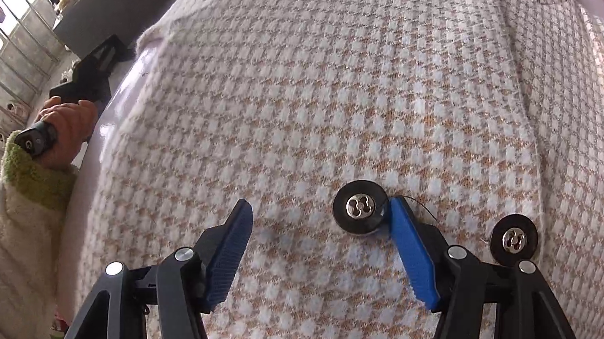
I'm wondering whether the button at (360, 203) is less wide than 1.2 centimetres.
(A) Yes
(B) No
=> (B)
The fuzzy tan-and-white checked coat at (406, 55) from the button at (360, 203), distance?
(A) 9.9 centimetres
(B) 15.5 centimetres
=> (A)
